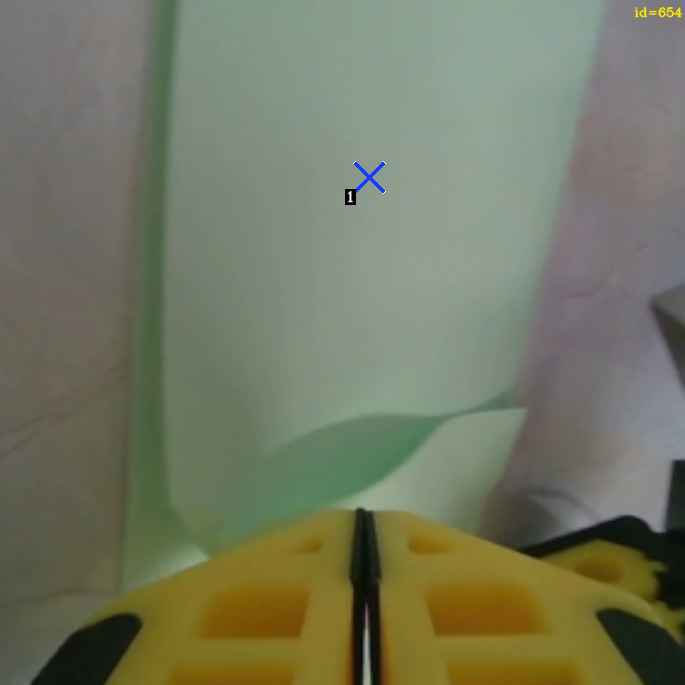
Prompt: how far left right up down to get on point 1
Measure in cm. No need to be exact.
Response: Right by 0 centimeters / up by 4 centimeters.

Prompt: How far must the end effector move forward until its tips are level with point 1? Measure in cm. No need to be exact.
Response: 3 centimeters.

